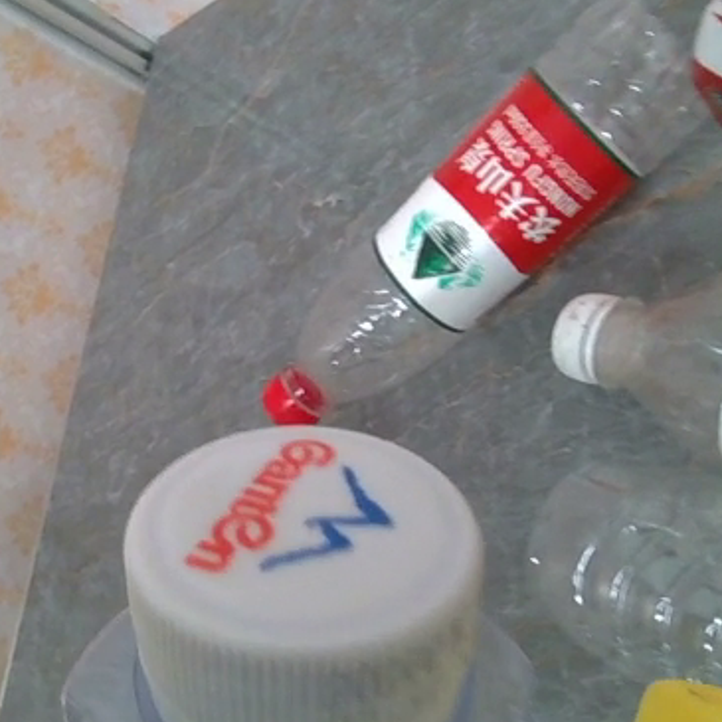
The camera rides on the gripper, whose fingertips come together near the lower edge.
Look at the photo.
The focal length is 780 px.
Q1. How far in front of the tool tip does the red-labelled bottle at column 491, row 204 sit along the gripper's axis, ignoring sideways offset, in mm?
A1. 235 mm along the approach axis.

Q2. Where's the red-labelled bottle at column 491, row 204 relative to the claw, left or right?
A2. Should be right.

